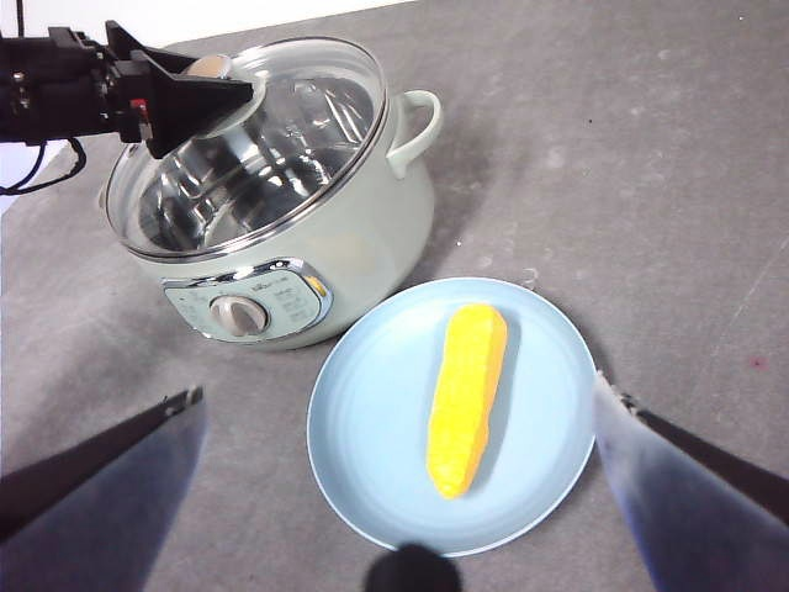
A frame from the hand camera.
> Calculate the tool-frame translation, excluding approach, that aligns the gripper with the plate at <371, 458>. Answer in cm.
left 2.2, down 17.2
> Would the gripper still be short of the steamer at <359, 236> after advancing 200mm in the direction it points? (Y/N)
Y
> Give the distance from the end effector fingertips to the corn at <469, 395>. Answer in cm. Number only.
22.7
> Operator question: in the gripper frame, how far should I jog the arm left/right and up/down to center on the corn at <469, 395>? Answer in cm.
right 4.2, down 11.6
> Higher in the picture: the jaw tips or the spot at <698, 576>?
the jaw tips
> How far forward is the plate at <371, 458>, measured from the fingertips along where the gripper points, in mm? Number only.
202
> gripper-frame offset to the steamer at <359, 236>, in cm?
left 3.2, down 3.2, forward 26.9
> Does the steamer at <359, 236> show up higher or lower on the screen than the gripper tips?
higher
